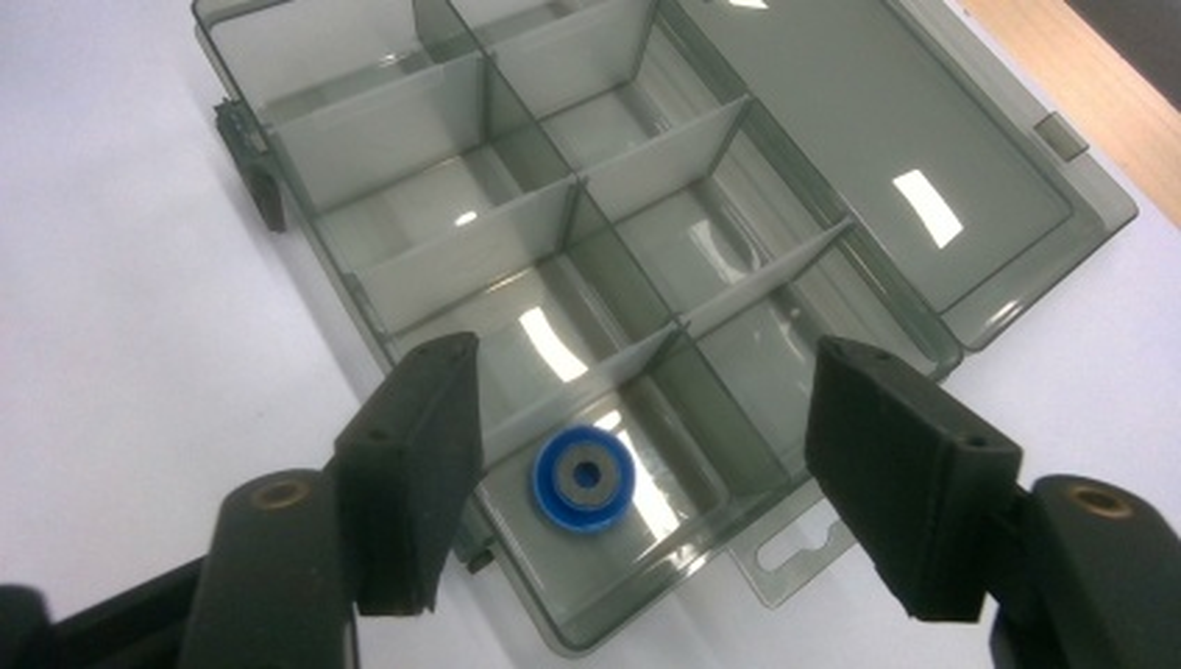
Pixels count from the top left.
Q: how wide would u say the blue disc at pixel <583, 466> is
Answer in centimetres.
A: For the blue disc at pixel <583, 466>, the width is 2.8 cm.
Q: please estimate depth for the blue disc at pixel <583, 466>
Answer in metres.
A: The blue disc at pixel <583, 466> lies at roughly 0.170 m from the camera.
